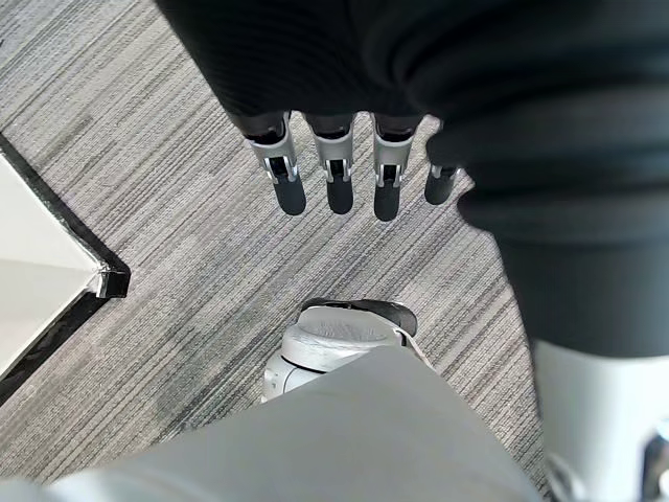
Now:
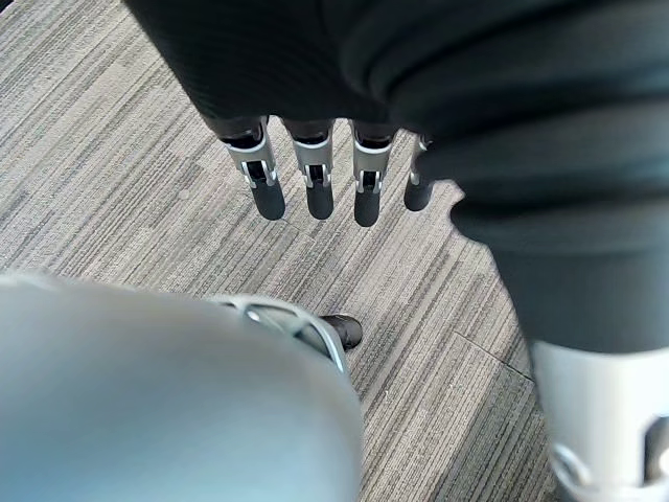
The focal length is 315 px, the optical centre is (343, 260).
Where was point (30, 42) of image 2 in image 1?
out of view
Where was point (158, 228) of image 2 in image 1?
[218, 176]
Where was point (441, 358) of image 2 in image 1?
[502, 371]
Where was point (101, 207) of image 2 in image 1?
[164, 144]
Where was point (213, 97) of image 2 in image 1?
on the gripper
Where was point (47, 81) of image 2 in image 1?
out of view
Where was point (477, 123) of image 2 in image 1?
on the gripper
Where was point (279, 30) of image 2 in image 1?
on the gripper
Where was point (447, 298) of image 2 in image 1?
hidden
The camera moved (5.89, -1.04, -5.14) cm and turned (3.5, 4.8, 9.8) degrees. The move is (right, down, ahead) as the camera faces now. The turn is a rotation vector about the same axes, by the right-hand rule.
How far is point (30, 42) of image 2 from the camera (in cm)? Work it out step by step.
Match in image 1: out of view, so can't triangulate
Estimated depth ≈ 58.5 cm
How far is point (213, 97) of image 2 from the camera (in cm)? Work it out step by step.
Match in image 1: it moves with the camera, so can't triangulate
Estimated depth ≈ 8.5 cm
